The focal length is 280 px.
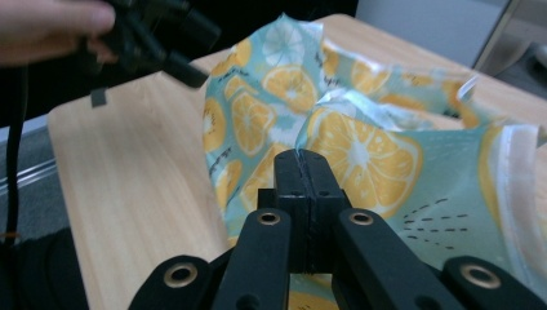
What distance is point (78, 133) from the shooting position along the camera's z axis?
0.377m

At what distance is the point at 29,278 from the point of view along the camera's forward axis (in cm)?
30.8

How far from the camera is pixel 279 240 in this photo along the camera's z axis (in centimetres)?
6.2

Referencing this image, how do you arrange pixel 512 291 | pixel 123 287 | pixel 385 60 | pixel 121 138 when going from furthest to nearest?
pixel 385 60, pixel 121 138, pixel 123 287, pixel 512 291

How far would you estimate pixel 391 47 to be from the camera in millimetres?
521

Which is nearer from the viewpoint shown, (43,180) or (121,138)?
(121,138)

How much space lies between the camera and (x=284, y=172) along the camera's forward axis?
0.093m

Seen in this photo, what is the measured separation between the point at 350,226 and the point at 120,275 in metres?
0.252

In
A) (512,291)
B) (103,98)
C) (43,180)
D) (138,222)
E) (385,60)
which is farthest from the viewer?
(43,180)

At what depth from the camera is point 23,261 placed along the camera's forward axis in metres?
0.324

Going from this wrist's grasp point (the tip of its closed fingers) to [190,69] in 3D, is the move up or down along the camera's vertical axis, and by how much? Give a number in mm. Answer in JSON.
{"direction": "up", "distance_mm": 86}

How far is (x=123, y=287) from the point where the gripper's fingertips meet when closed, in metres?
0.215

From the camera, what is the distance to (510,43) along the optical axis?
1.260m

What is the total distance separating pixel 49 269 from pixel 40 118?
1.272 metres

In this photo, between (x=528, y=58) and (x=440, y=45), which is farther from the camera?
(x=528, y=58)

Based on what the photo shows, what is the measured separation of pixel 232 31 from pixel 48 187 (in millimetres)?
967

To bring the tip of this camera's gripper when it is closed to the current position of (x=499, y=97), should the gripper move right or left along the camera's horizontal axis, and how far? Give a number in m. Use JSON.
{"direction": "right", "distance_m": 0.324}

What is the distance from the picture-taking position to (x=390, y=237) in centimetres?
6.2

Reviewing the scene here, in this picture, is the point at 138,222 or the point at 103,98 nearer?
the point at 138,222

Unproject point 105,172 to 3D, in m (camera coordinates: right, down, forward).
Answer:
(-0.198, 0.021, 0.329)

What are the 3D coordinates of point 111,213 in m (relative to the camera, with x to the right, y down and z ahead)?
(-0.168, 0.061, 0.290)

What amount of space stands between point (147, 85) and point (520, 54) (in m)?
1.859

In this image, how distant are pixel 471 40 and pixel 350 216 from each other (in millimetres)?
1491

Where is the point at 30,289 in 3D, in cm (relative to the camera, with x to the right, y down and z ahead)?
(-26.2, 14.6, 30.1)

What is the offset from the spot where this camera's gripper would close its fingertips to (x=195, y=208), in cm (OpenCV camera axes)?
(-9.0, 5.0, 18.1)

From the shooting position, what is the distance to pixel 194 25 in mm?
316

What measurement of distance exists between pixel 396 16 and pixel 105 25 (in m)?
1.483
